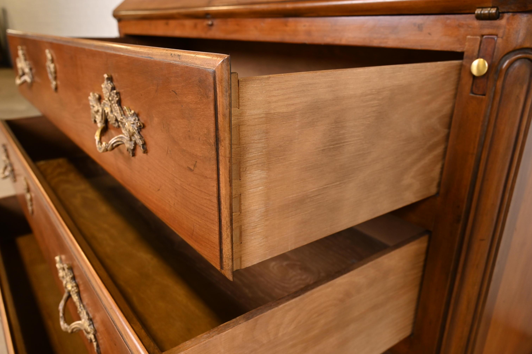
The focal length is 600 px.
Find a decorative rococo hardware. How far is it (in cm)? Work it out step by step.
Position in the image: (115, 119)
Opposite edges: (104, 75), (133, 154)
Size in pixels = sqrt((133 - 104)^2 + (154 - 75)^2) = 84 px
Physical size: about 10.0 cm
Distance = focal length * physical size / size in pixels = 600 * 10.0 / 84 = 71.4 cm
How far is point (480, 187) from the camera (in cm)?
75.2
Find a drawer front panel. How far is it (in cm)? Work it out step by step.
Position in the image: (141, 120)
Opposite edges: (10, 32), (229, 214)
Size in pixels = sqrt((229 - 10)^2 + (214 - 32)^2) = 285 px
Physical size: about 30.5 cm
Distance = focal length * physical size / size in pixels = 600 * 30.5 / 285 = 64.2 cm
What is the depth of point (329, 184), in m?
0.650
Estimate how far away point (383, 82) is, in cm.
65.3
